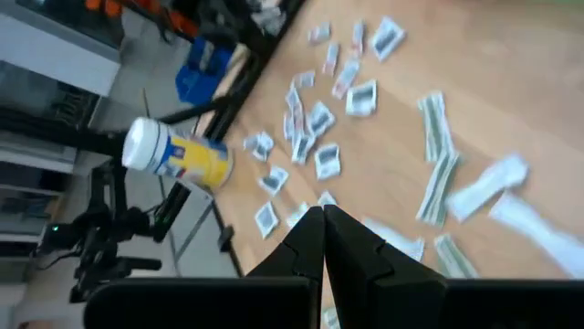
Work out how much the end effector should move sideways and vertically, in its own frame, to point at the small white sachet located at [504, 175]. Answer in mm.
207 mm right and 58 mm down.
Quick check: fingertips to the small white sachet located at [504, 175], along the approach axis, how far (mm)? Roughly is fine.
Approx. 185 mm.
